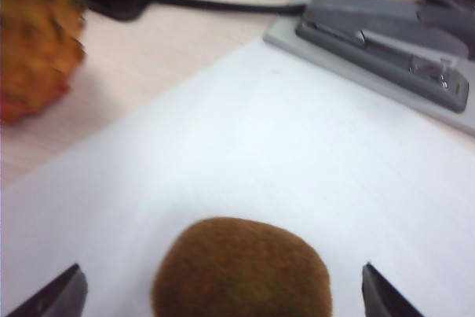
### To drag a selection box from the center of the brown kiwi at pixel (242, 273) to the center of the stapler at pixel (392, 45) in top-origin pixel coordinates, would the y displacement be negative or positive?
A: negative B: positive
A: negative

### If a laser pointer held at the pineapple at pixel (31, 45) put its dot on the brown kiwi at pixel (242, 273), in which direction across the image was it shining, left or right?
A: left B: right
B: right

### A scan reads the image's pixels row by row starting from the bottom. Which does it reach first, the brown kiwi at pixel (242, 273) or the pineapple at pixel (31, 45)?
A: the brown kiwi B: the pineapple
A: the brown kiwi

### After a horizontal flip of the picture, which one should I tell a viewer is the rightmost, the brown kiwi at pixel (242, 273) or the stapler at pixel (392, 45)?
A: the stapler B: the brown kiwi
B: the brown kiwi

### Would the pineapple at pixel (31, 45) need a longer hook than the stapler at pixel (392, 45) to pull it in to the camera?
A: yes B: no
B: no

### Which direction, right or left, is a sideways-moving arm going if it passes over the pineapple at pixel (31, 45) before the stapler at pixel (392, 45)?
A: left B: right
B: right

